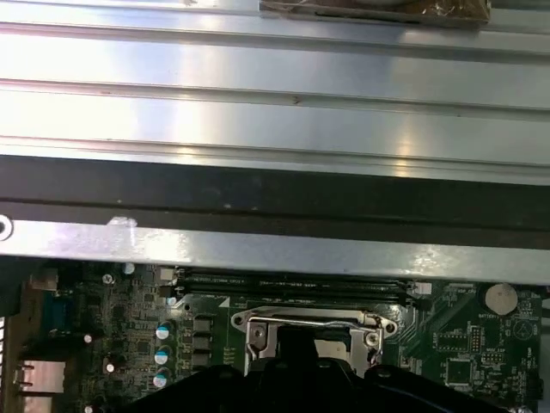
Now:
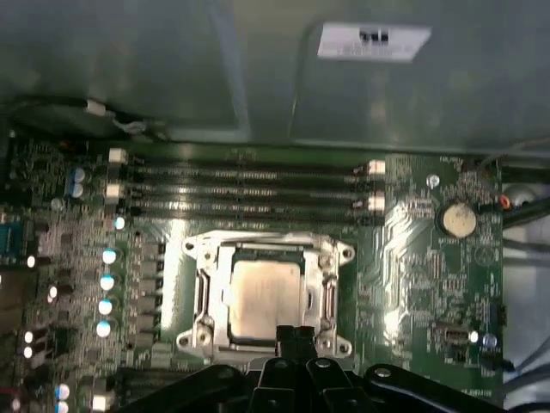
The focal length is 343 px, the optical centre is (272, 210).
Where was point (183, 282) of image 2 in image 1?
[232, 355]
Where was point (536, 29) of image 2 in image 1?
out of view
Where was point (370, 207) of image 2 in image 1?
[417, 291]
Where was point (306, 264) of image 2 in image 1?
[352, 341]
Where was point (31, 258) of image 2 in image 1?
[87, 336]
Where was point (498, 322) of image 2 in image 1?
[534, 395]
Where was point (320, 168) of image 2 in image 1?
hidden
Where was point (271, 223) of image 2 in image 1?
[316, 300]
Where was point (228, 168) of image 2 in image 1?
hidden
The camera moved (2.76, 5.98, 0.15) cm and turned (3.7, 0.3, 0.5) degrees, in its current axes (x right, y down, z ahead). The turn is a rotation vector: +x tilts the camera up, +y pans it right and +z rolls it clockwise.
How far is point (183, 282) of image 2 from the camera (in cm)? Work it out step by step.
Match in image 1: (232, 355)
Lens distortion: small
With the camera's turn undone = (232, 355) rotated by (-3.7, -0.3, -0.5) degrees = (230, 382)
Parallax in y = 382 - 282 = 100 px
Pixels from centre = 382 - 210 = 172 px
Depth = (focal length · move down - pixels from centre · move ahead) / parallax = (343 · 5.98 - 172 · 0.15) / 100 = (2051.14 - 25.8) / 100 = 2025.34 / 100 = 20.3 cm
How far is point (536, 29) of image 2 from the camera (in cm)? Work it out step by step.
Match in image 1: out of view, so can't triangulate
Depth ≈ 8.9 cm
